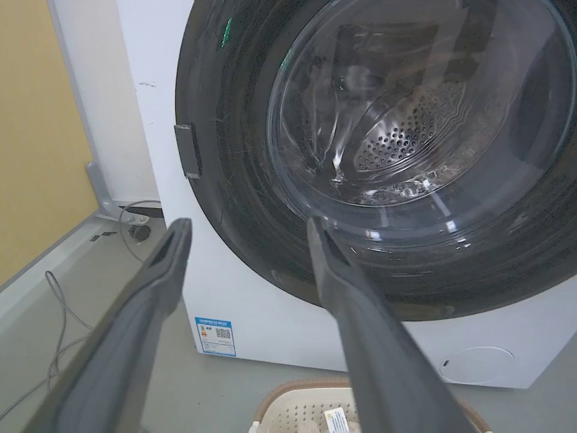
Judging from the image, how far is the door seen at (235, 198) from the machine seen at (156, 120)? Use a full sentence.
The 3D distance between the door seen at (235, 198) and the machine seen at (156, 120) comes to 13.0 centimeters.
What's the z-distance of point (299, 77) from the camera? Use a full sentence.
In camera coordinates, point (299, 77) has a depth of 32.4 centimeters.
If I drew a straight line from point (216, 210) to point (225, 67), how long would it be? Use a full sentence.
As the crow flies, point (216, 210) to point (225, 67) is 16.0 centimeters.
Camera-to-door seen at (235, 198) range? Use a full sentence.
From the lens, the door seen at (235, 198) is about 35.0 centimeters away.
